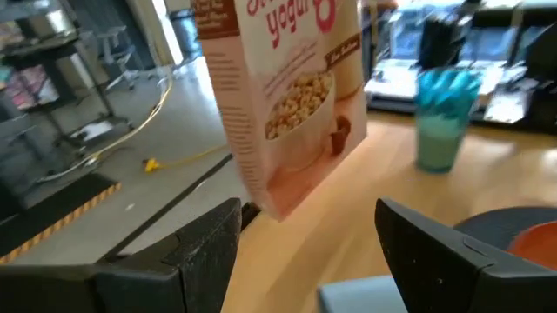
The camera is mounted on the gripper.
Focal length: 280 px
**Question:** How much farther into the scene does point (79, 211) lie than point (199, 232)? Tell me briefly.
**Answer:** Just about 6.4 feet.

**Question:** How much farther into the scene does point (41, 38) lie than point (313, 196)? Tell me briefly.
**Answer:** Just about 6.1 feet.

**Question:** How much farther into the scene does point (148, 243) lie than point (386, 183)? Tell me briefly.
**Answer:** Just about 3.9 feet.

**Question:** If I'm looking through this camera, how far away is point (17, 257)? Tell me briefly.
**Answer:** 5.7 feet.

